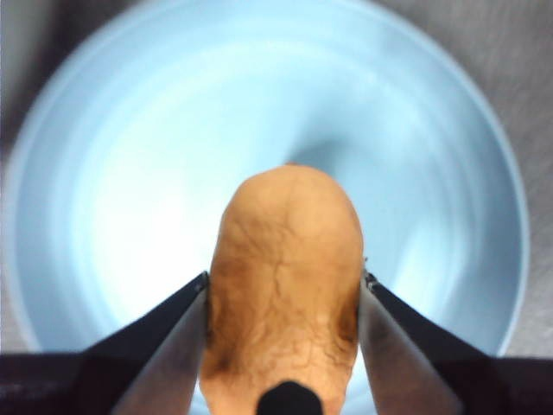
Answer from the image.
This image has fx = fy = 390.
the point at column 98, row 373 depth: 6.2 cm
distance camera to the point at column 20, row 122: 16.3 cm
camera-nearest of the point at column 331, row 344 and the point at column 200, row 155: The point at column 331, row 344
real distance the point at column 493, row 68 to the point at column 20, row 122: 19.9 cm
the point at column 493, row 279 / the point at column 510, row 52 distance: 9.4 cm
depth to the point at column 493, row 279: 15.5 cm
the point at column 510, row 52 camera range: 16.2 cm
